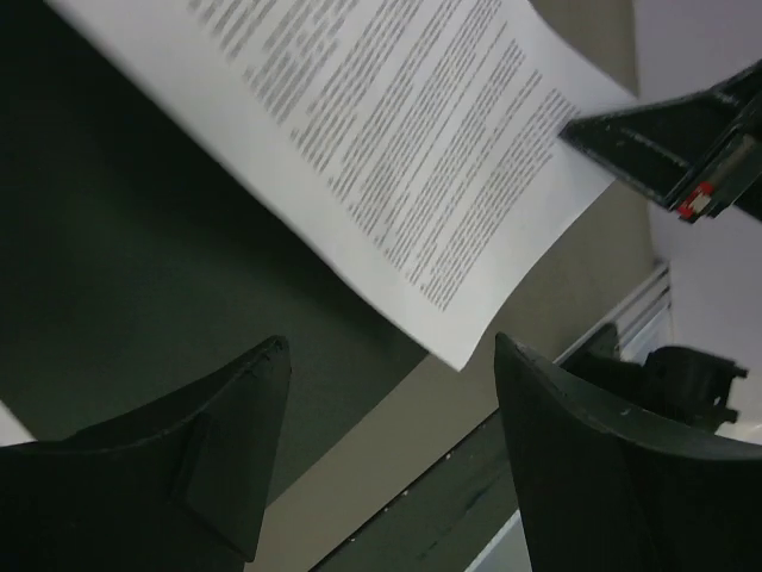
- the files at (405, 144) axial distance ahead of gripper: 0.16m
